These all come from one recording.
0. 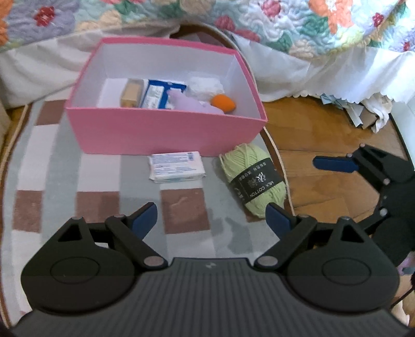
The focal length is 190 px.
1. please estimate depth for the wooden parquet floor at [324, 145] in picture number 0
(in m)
0.489 m
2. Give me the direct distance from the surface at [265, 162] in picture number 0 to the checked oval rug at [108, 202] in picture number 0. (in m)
0.238 m
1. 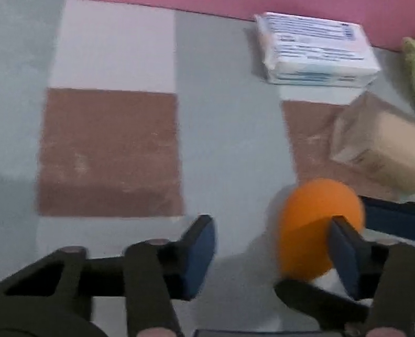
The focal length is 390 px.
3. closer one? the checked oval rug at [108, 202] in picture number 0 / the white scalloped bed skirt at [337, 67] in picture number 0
the checked oval rug
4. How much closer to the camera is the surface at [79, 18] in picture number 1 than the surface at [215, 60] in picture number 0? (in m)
0.162 m
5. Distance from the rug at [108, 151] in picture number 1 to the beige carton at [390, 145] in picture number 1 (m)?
0.148 m
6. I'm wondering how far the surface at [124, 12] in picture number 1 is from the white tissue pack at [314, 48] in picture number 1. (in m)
0.118 m
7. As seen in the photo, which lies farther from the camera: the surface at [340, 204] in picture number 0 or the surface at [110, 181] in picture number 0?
the surface at [340, 204] in picture number 0
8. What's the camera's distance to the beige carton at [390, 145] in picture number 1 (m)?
0.197 m
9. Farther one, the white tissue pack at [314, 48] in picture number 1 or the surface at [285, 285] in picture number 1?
the white tissue pack at [314, 48] in picture number 1
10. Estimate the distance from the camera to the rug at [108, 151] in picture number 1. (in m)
0.188 m
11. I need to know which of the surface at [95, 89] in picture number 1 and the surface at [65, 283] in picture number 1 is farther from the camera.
the surface at [95, 89] in picture number 1
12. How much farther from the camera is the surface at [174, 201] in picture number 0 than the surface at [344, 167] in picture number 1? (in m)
0.063 m
